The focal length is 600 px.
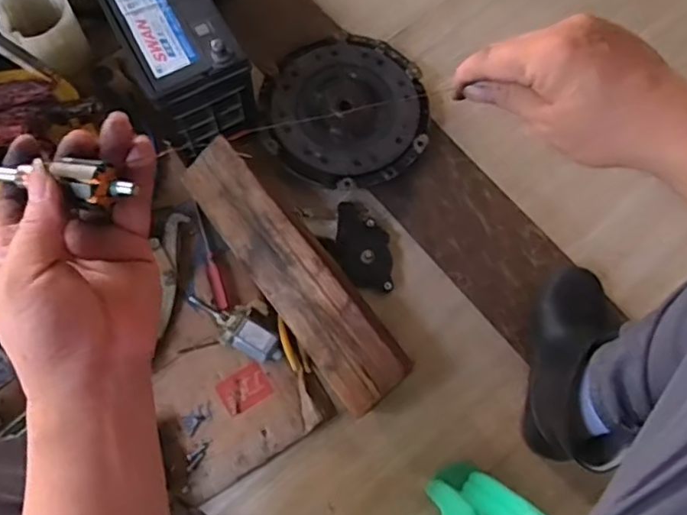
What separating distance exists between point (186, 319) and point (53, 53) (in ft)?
1.378

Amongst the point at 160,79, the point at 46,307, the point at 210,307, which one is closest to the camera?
the point at 46,307

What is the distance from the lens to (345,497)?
29.80 inches

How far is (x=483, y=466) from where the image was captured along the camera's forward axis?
2.548 ft

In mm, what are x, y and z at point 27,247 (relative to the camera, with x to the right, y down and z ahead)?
(-149, -5, 275)

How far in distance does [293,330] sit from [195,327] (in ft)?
0.440

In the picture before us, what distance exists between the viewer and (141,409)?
310 mm

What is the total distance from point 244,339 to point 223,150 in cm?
25.1

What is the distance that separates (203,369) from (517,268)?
0.449m

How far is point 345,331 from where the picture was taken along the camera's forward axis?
743 millimetres

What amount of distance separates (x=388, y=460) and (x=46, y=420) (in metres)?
0.556

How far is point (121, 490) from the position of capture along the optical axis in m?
0.291

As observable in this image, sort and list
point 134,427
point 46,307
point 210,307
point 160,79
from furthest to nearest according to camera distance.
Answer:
point 210,307, point 160,79, point 134,427, point 46,307

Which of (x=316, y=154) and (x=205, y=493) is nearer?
(x=205, y=493)

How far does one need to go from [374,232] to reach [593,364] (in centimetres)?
32.4

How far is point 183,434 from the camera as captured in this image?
75.8 centimetres

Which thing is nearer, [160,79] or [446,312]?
[160,79]

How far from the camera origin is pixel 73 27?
81.9cm

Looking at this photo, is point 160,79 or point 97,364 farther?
point 160,79

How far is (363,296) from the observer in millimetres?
821

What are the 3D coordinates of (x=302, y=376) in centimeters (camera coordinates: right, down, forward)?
(-5.4, 15.1, 78.1)

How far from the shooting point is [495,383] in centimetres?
80.4

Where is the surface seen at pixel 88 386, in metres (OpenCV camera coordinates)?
(-0.122, 0.061, 0.285)
